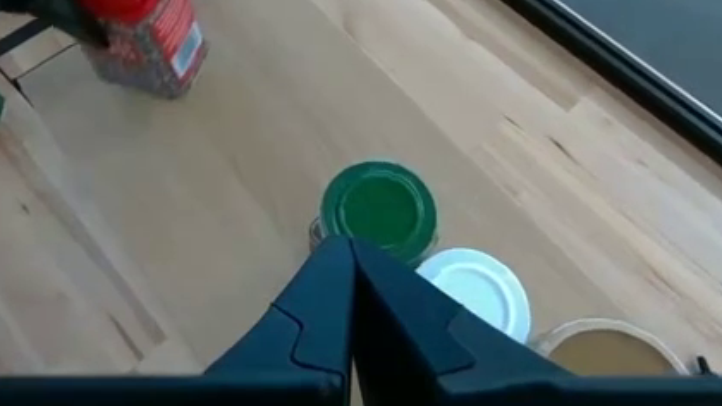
the red-lidded spice jar located at 136,11 farther than the spot at 229,355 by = 7.8 in
greater camera distance (the spot at 267,282, the spot at 413,300) = the spot at 267,282
the spot at 36,348 camera distance = 16.8 in
lens-to-spot at 339,209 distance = 8.5 in
the spot at 647,59 depth estimate = 59.2 in
point-to-point distance the spot at 36,348–the red-lidded spice jar located at 136,11 = 12.1 in
